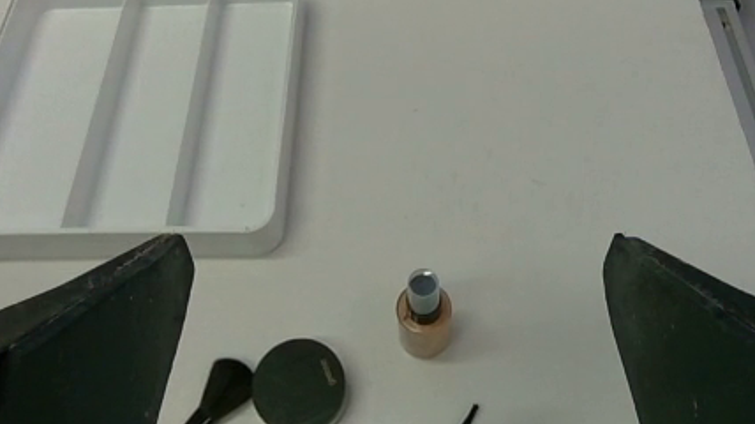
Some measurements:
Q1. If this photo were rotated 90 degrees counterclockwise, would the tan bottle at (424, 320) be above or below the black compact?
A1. above

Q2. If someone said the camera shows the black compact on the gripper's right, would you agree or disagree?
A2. disagree

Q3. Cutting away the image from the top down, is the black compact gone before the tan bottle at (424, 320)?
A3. no

